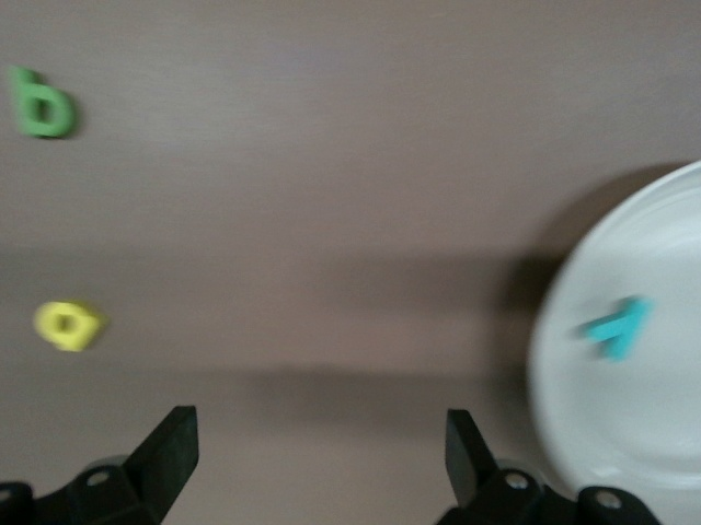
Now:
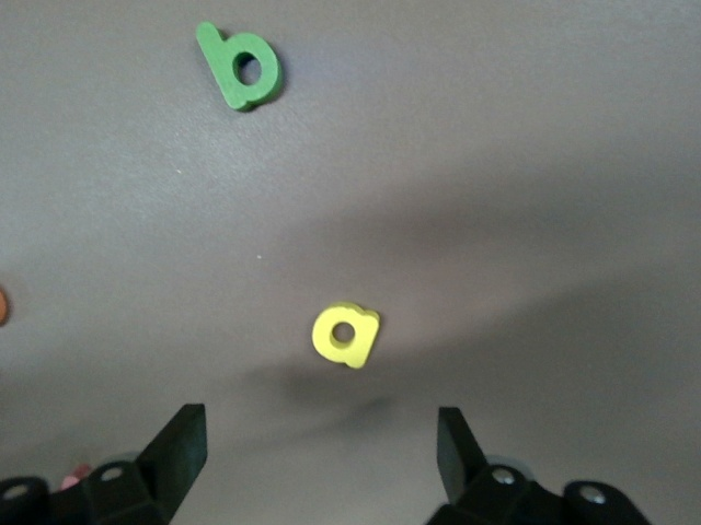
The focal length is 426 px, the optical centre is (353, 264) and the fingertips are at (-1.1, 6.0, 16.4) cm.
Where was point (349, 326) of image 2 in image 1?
[72, 320]
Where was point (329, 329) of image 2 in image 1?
[55, 317]
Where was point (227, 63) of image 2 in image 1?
[26, 102]
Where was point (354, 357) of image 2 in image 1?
[73, 342]
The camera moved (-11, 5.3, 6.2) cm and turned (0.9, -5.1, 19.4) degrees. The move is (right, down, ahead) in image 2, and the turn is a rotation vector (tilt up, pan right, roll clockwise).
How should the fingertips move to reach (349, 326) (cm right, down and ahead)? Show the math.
Match in image 1: (72, 320)
Lens distortion: small
With the camera's turn undone = (72, 320) rotated by (-0.9, 5.1, -19.4) degrees = (155, 404)
Shift in x = 155 - 349 = -194 px
Pixels from centre = 155 - 353 = -198 px
Depth = (focal length * move right - pixels from centre * move ahead) / shift = (426 * (-11) - (-198) * 6.2) / (-194) = (-4686 - (-1227.6)) / (-194) = -3458.4 / (-194) = 17.8 cm
Right of the camera = (x - centre x) * depth / focal length = (349 - 353) * 17.8 / 426 = -0.2 cm
Down from the camera = (y - centre y) * depth / focal length = (326 - 264) * 17.8 / 426 = 2.6 cm
Offset = (right, down, depth) - fingertips = (-0.2, 2.6, 17.8) - (-1.1, 6.0, 16.4) = (0.9, -3.4, 1.4) cm
Would the fingertips close on that exact spot? no
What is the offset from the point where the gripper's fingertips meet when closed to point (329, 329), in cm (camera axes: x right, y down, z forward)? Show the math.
Match in image 1: (55, 317)
Lens distortion: small
With the camera's turn undone = (55, 317) rotated by (-0.9, 5.1, -19.4) degrees = (140, 406)
Shift in x = 140 - 329 = -189 px
Pixels from centre = 140 - 353 = -213 px
Depth = (focal length * move right - pixels from centre * move ahead) / shift = (426 * (-11) - (-213) * 6.2) / (-189) = (-4686 - (-1320.6)) / (-189) = -3365.4 / (-189) = 17.8 cm
Right of the camera = (x - centre x) * depth / focal length = (329 - 353) * 17.8 / 426 = -1.0 cm
Down from the camera = (y - centre y) * depth / focal length = (329 - 264) * 17.8 / 426 = 2.7 cm
Offset = (right, down, depth) - fingertips = (-1.0, 2.7, 17.8) - (-1.1, 6.0, 16.4) = (0.1, -3.3, 1.4) cm
Would the fingertips close on that exact spot? no
